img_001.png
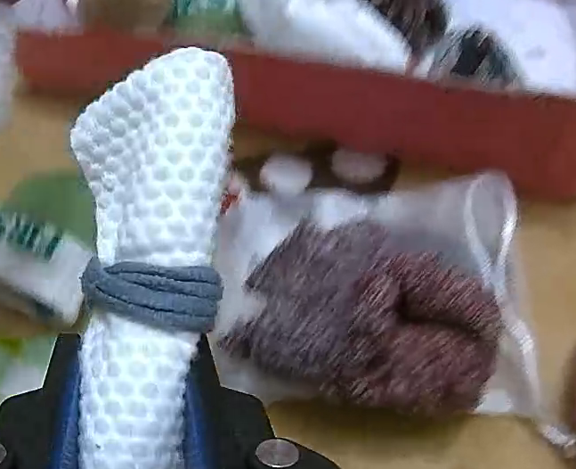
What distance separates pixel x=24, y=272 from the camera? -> About 17.5 cm
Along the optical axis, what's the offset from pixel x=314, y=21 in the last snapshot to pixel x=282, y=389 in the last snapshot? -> About -4.3 cm
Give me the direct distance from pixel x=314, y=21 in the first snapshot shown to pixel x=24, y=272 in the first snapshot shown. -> About 14.4 cm
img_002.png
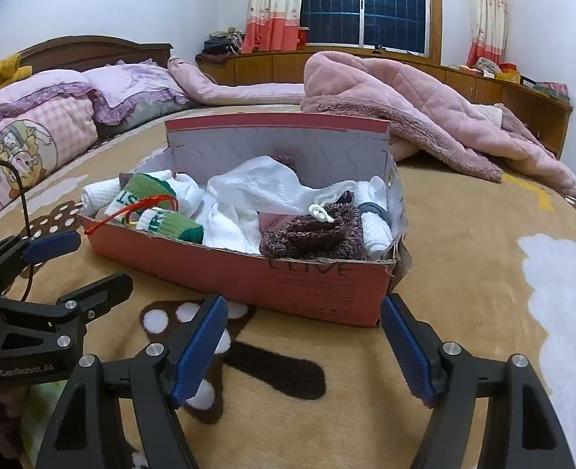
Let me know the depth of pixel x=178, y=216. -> About 19.0 cm
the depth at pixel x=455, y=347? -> About 6.6 cm
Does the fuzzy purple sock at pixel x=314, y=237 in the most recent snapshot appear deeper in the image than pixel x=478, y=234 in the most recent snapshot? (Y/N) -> N
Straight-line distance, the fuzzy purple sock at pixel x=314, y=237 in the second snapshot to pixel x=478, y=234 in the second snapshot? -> About 19.5 cm
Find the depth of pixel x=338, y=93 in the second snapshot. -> About 38.0 cm
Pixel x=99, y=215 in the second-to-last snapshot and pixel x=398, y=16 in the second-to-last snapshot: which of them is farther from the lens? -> Pixel x=398, y=16 in the second-to-last snapshot
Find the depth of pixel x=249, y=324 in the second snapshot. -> About 15.0 cm
